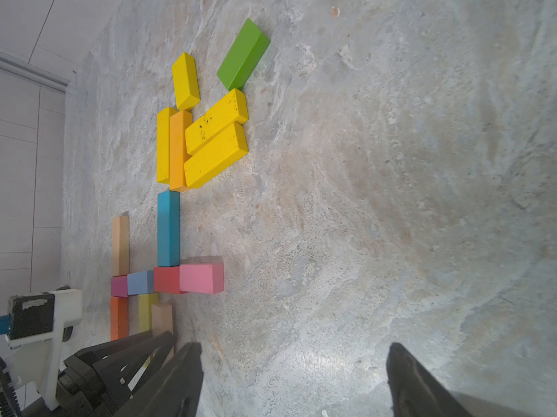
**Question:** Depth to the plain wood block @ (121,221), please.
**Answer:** About 39.0 centimetres

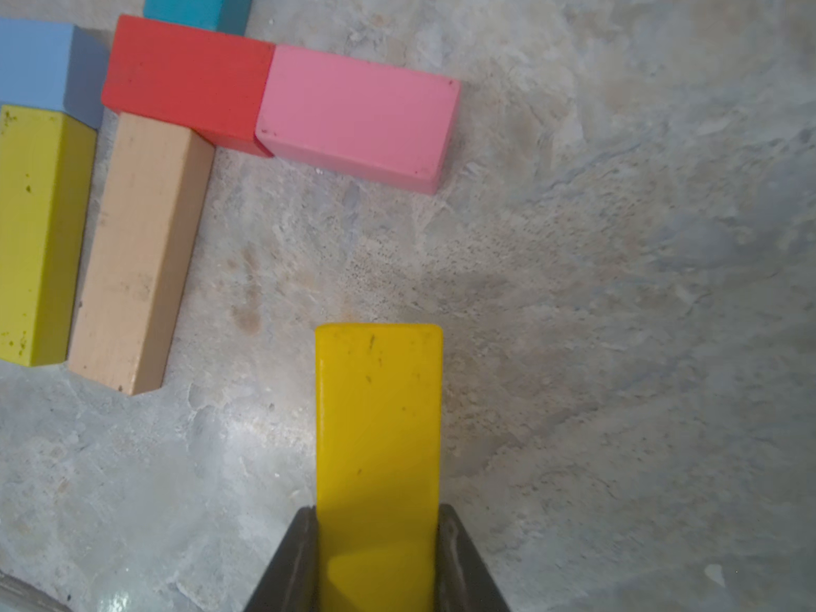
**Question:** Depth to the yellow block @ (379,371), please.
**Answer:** About 8.0 centimetres

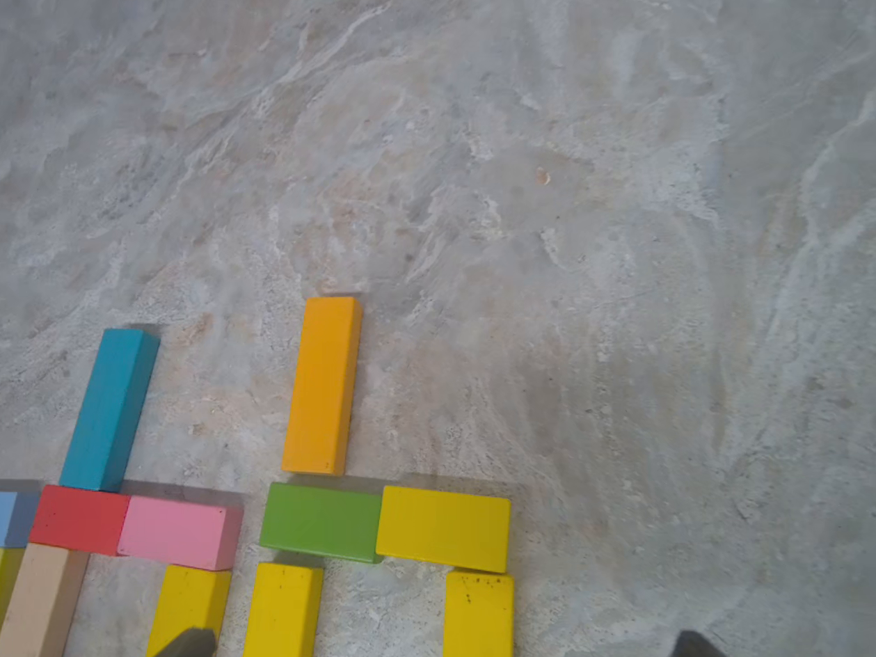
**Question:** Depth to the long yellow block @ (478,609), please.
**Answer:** About 20.5 centimetres

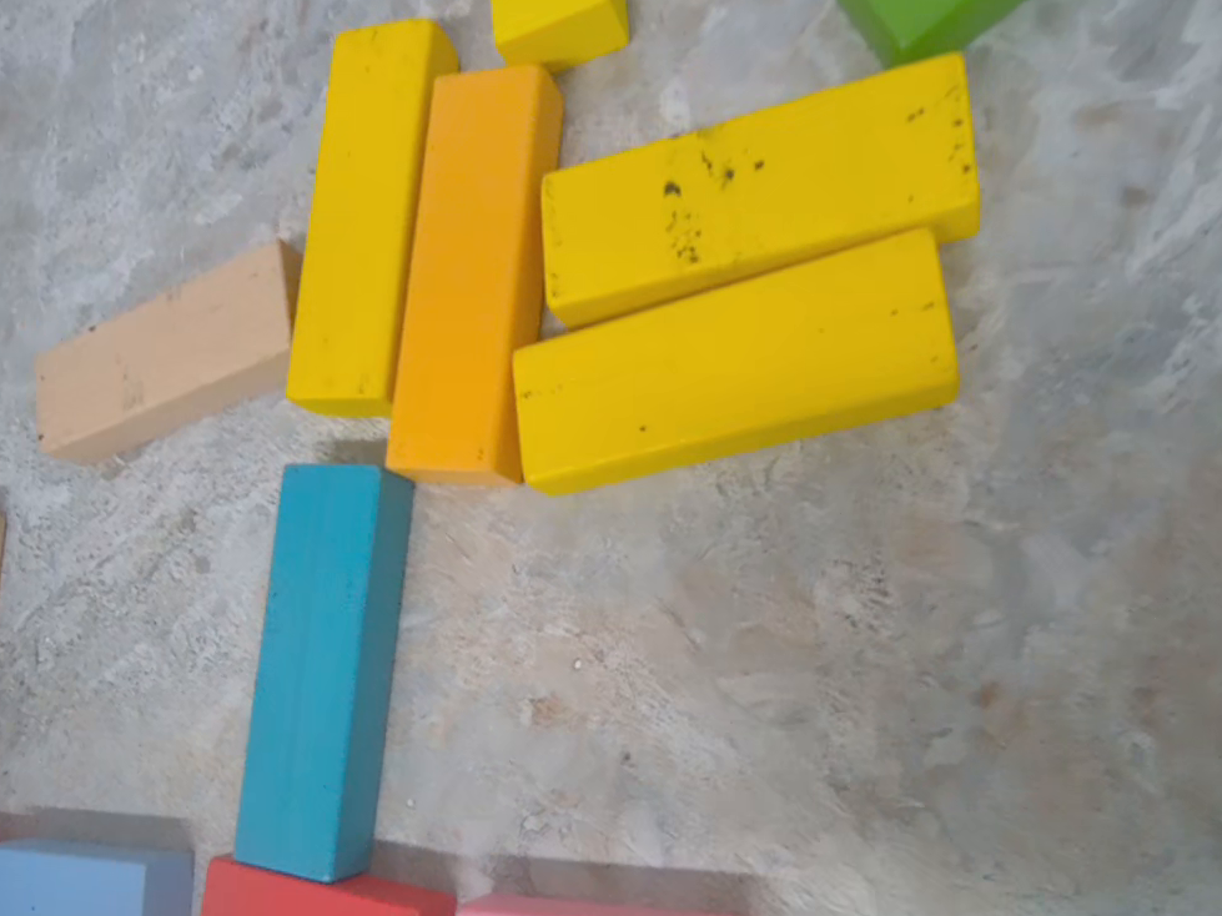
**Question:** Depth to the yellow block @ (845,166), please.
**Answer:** About 16.9 centimetres

